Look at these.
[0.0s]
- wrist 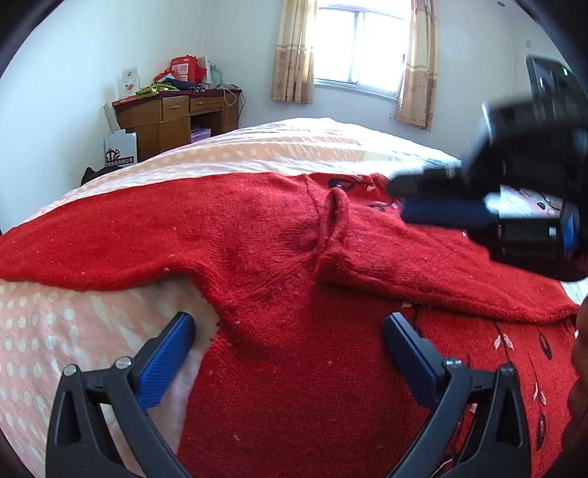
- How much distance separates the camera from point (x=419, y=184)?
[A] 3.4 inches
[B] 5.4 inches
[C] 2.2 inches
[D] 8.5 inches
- A
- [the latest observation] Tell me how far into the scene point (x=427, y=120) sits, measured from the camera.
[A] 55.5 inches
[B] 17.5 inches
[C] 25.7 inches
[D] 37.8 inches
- A
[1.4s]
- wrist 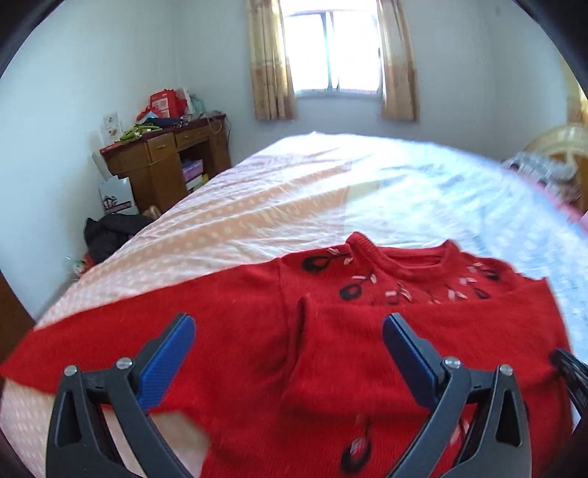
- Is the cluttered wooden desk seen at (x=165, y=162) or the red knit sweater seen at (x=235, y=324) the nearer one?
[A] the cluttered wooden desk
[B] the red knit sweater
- B
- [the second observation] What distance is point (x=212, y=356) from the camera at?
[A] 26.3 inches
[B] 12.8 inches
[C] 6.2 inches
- C
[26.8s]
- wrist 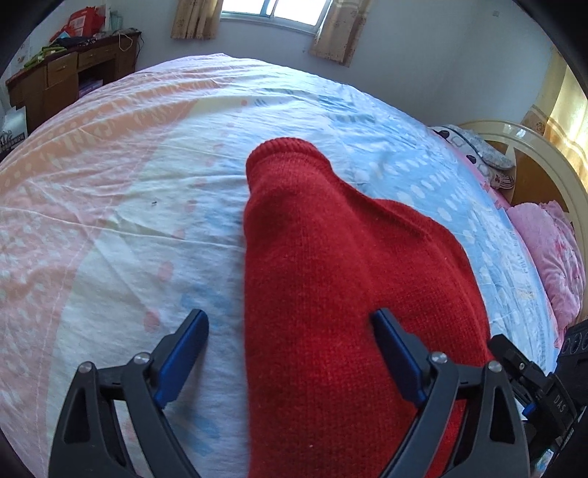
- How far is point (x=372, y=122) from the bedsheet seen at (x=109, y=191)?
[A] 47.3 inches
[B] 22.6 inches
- B
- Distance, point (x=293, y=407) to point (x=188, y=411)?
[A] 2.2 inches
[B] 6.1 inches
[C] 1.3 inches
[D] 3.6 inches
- A
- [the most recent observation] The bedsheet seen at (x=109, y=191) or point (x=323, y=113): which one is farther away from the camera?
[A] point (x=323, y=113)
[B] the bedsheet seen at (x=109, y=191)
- A
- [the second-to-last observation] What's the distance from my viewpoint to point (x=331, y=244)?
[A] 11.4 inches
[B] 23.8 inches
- A
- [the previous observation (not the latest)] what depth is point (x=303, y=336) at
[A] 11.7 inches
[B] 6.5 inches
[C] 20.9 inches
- B
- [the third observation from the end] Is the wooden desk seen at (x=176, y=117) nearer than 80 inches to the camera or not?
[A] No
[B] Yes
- B
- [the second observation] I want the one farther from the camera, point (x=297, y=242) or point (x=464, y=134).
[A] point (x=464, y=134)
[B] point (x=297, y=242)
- A
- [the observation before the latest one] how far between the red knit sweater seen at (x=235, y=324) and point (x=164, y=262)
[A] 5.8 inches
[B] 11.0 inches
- A
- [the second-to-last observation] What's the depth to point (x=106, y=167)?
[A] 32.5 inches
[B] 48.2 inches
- B
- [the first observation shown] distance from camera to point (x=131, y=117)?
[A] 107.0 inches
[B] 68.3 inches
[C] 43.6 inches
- C
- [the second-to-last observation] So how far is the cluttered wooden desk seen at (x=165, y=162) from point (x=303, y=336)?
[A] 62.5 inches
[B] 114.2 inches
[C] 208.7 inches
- A
